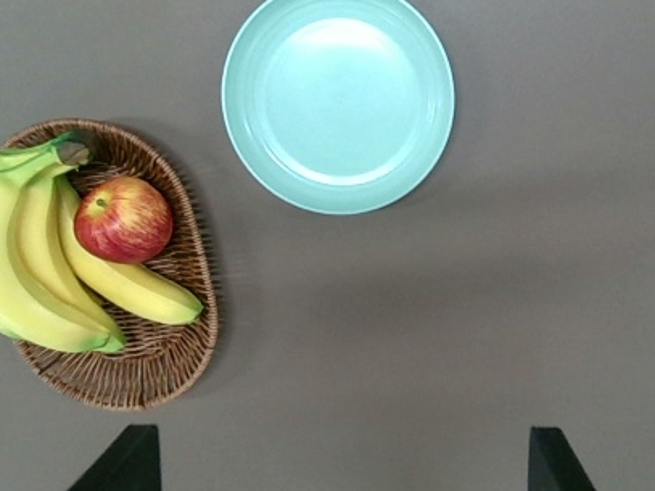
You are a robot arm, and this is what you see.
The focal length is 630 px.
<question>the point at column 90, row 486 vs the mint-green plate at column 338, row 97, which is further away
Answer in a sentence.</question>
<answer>The mint-green plate at column 338, row 97 is the farther one.</answer>
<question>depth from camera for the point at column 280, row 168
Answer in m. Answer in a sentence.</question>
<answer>I'd estimate 0.557 m.</answer>
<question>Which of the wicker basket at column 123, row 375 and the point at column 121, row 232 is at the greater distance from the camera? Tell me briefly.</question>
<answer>Probably the wicker basket at column 123, row 375.</answer>
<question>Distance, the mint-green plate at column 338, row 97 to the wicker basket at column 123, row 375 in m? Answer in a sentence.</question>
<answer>The distance is about 0.341 m.</answer>
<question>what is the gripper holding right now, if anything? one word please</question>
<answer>nothing</answer>
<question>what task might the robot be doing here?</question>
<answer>it may be about to move fruit from the basket to the plate, though nothing has been picked up yet.</answer>
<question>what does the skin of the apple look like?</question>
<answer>red with yellowish streaks</answer>
